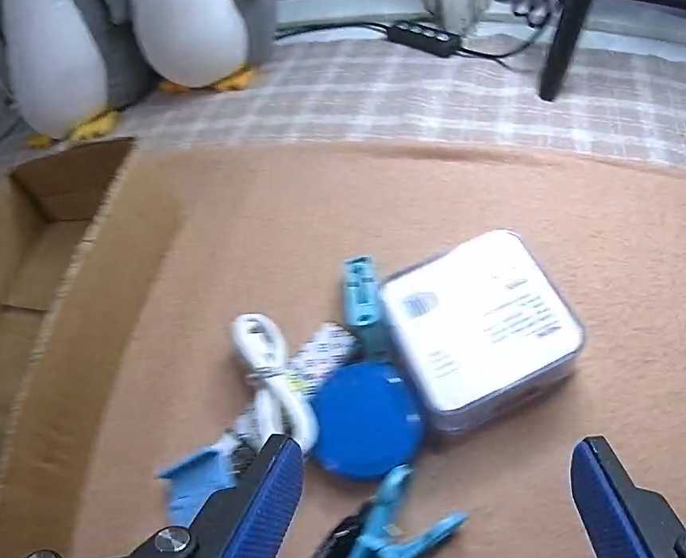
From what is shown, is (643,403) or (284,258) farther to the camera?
(284,258)

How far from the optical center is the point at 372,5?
39.7cm

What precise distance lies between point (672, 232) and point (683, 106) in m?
0.133

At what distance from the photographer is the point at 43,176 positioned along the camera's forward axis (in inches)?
12.81

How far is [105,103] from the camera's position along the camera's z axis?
0.427 meters

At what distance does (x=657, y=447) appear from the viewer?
0.153 m

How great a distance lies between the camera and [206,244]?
0.277 metres

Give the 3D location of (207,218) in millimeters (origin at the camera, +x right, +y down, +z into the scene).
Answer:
(-84, -37, 290)

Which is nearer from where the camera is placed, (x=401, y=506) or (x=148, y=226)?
(x=401, y=506)

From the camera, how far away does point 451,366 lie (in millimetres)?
178

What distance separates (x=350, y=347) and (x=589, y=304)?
109mm

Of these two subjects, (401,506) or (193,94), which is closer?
(401,506)

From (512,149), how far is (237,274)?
17.0cm

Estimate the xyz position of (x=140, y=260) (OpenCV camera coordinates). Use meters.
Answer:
(-0.116, -0.011, 0.261)

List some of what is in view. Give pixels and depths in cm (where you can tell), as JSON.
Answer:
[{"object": "blue scrap", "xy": [194, 476], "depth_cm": 19.1}, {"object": "teal clip", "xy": [363, 297], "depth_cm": 21.3}, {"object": "white case", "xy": [488, 321], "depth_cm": 18.2}, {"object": "blue disc", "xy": [364, 420], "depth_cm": 18.5}, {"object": "white cable", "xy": [265, 369]}, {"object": "box", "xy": [59, 369], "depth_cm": 20.9}]

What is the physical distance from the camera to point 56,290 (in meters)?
0.293

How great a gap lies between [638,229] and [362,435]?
169 mm

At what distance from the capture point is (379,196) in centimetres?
26.6
